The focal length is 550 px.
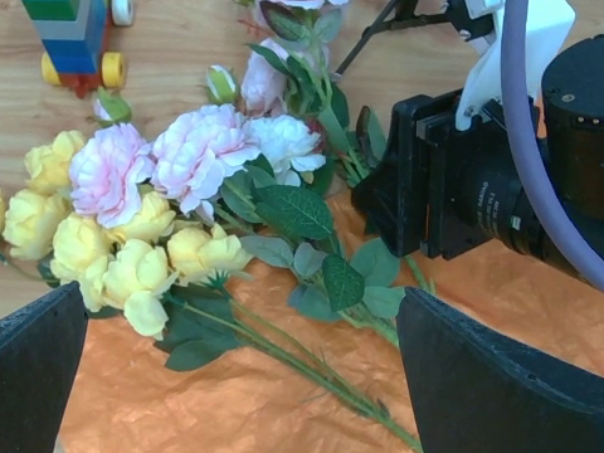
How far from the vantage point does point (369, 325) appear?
0.354 m

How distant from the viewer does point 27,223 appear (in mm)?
346

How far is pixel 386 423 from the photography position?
1.187ft

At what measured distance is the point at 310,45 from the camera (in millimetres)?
402

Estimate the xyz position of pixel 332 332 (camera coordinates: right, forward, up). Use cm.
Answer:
(2.0, 38.2, -7.4)

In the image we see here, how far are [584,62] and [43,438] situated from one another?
222mm

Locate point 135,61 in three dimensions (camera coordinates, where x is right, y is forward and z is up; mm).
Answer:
(-142, 452, 141)

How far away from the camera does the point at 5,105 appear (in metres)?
0.424

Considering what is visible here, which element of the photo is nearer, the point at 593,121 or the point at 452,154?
the point at 593,121

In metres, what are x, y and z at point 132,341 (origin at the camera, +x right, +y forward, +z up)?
(-0.118, 0.366, -0.080)

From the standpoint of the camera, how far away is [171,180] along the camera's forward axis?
0.327 m

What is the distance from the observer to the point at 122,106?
0.380 m

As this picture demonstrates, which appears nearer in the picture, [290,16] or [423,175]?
[423,175]

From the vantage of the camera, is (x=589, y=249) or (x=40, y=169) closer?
(x=589, y=249)

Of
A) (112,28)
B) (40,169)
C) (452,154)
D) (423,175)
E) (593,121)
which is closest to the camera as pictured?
(593,121)

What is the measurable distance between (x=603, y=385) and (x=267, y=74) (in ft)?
1.149

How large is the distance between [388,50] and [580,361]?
287mm

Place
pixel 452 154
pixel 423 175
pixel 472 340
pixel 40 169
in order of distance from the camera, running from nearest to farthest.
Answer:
pixel 472 340
pixel 452 154
pixel 423 175
pixel 40 169

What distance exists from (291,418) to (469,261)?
0.571ft

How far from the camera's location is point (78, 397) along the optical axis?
346 mm

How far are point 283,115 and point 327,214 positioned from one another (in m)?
0.099

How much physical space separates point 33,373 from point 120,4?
41.3 centimetres

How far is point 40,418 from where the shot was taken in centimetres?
11.0
